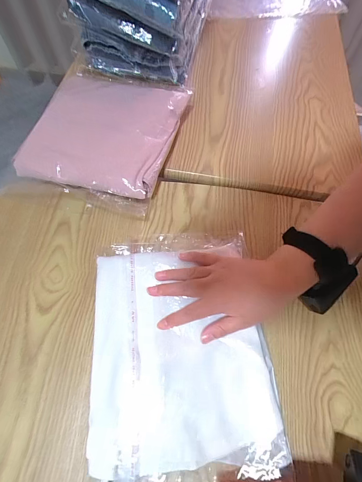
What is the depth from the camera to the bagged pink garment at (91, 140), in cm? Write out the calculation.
Edge pixels: (40, 116), (166, 158)
Real size across the line of sight ≈ 22.0 cm
Size in pixels = √((166 − 40)² + (158 − 116)²) = 133 px
Focal length ≈ 260 px
Distance = focal length × real size ÷ size in pixels = 260 × 22.0 ÷ 133 = 43.0 cm
